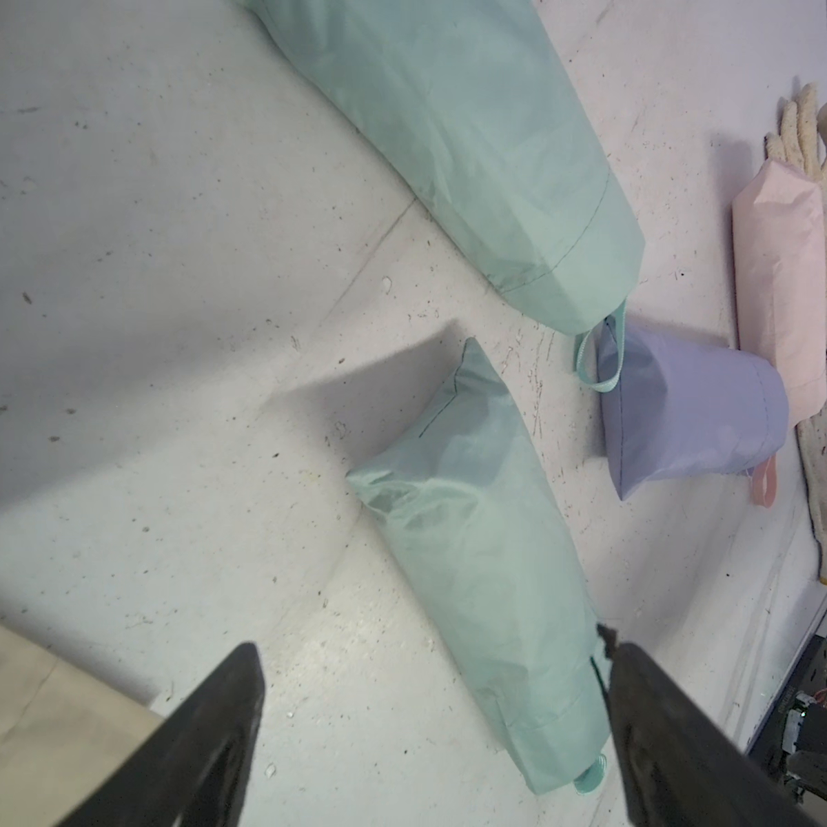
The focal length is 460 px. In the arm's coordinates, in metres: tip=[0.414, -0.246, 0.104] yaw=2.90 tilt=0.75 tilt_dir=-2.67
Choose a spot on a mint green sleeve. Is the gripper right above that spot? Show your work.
Mint green sleeve: at (481, 558)
Going straight down, the gripper lands at: (308, 559)
Error right in the image ≈ 0.049 m
Error up in the image ≈ 0.000 m
Image right, in the arm's axes = (cos(yaw), sin(yaw)) = (cos(2.90), sin(2.90)) = (-0.971, 0.239)
Image up, in the arm's axes = (-sin(yaw), cos(yaw)) = (-0.239, -0.971)
Move = error right × image right + error up × image up = 0.049 × (-0.971, 0.239) + 0.000 × (-0.239, -0.971) = (-0.048, 0.012) m
New position = tip + move = (0.414, -0.246) + (-0.048, 0.012) = (0.366, -0.234) m
Length of the move = √((-0.048)² + 0.012²) = 0.049 m
Lined up (within 0.02 m)? 0.049 ≥ 0.02, so no
